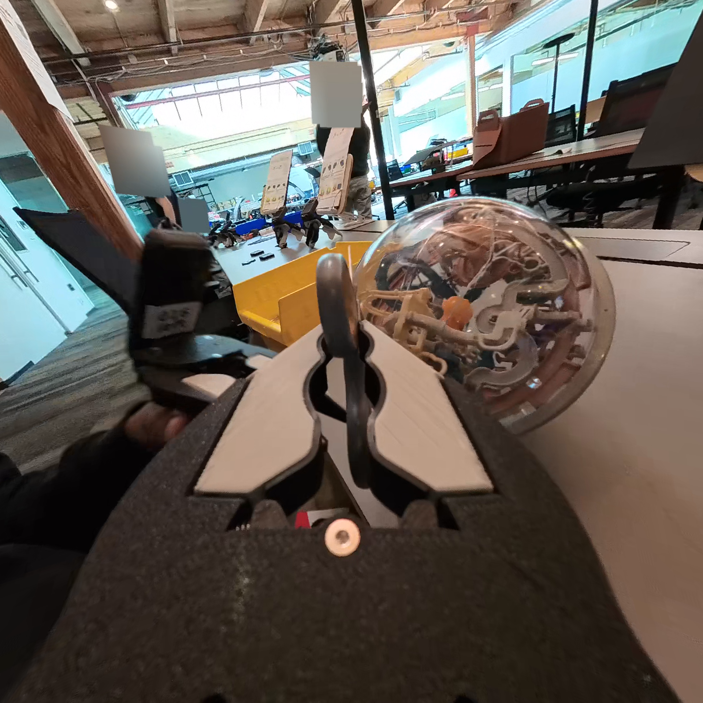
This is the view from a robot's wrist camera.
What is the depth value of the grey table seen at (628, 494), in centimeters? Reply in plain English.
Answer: Approximately 20.6 cm.
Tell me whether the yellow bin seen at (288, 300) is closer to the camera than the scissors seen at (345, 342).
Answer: nope
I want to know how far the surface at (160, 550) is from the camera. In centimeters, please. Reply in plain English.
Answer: Roughly 5.4 cm from the viewpoint.
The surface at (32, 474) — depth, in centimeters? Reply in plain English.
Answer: Around 27.9 cm.
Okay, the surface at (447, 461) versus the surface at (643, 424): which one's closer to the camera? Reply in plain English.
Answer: the surface at (447, 461)
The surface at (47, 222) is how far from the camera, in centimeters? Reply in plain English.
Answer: Around 91.4 cm.
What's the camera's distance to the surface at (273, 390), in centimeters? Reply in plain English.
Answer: The camera is 9.1 cm from the surface at (273, 390).
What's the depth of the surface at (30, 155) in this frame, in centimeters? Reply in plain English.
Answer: It's 446.2 cm away.
